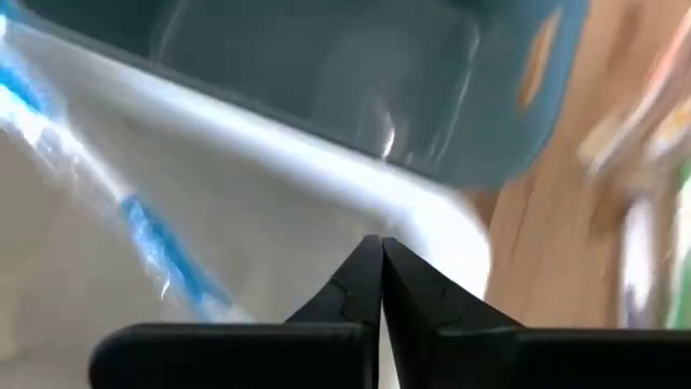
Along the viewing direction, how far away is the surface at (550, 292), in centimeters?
19.2 cm
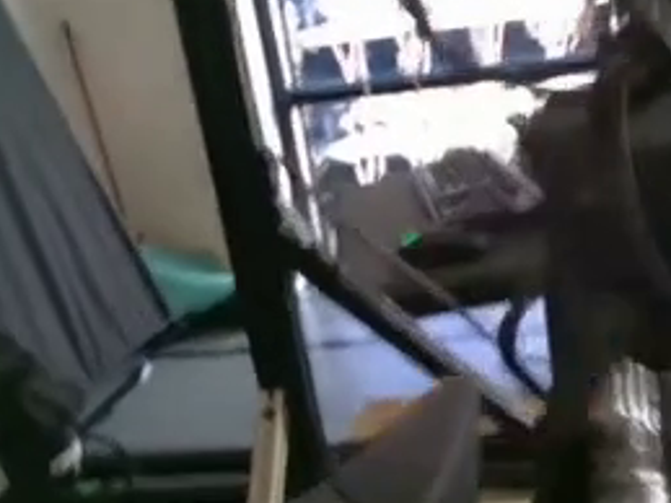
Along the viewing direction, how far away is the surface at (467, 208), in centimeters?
112.9 cm
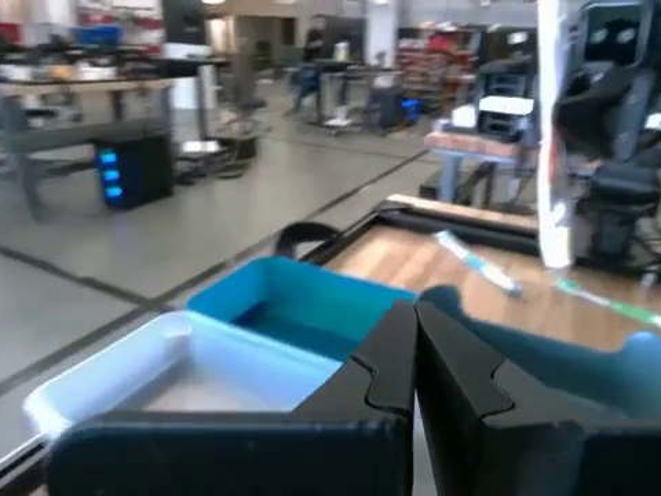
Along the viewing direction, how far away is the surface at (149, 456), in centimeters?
3.6 cm
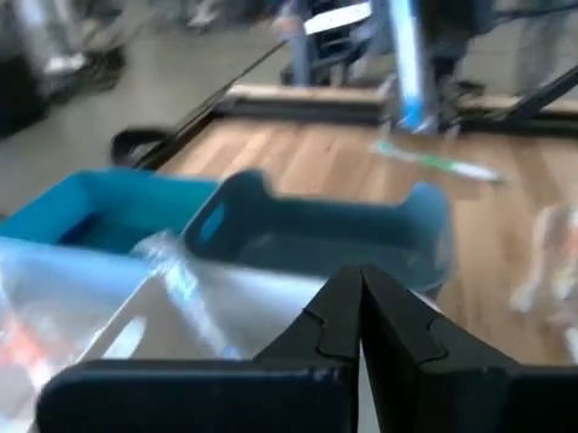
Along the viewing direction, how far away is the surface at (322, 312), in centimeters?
7.5 cm
